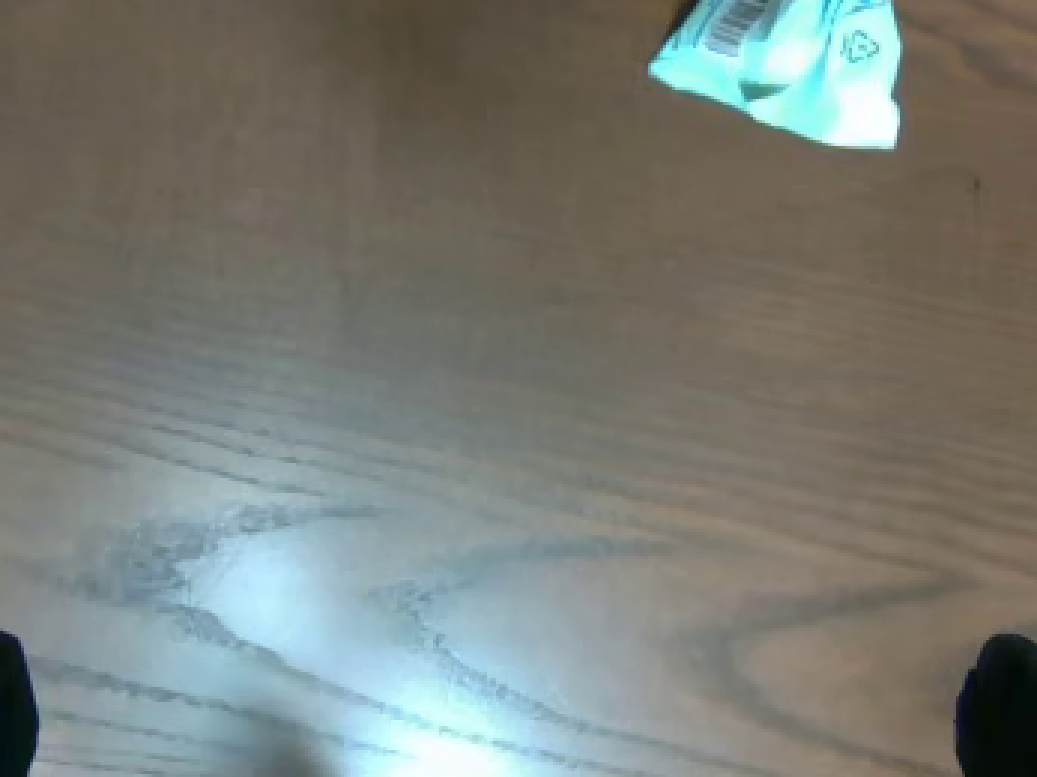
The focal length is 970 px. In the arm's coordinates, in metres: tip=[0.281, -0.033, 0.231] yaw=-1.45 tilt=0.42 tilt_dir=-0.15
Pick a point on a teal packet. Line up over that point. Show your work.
Teal packet: pixel (781, 46)
Spot straight below the gripper: (408, 407)
Offset right in the picture ≈ 0.111 m
Offset up in the picture ≈ 0.115 m
Picture right, in the arm's axes = (cos(yaw), sin(yaw)) = (cos(-1.45), sin(-1.45)) = (0.121, -0.993)
Picture up, in the arm's axes = (-sin(yaw), cos(yaw)) = (0.993, 0.121)
Move = offset right * picture right + offset up * picture up = 0.111 * (0.121, -0.993) + 0.115 * (0.993, 0.121) = (0.128, -0.096) m
Target = tip + move = (0.281, -0.033) + (0.128, -0.096) = (0.409, -0.129) m
Distance to move = sqrt(0.128^2 + (-0.096)^2) = 0.160 m
Lined up before the move (within 0.02 m)? 0.160 >= 0.02, so no
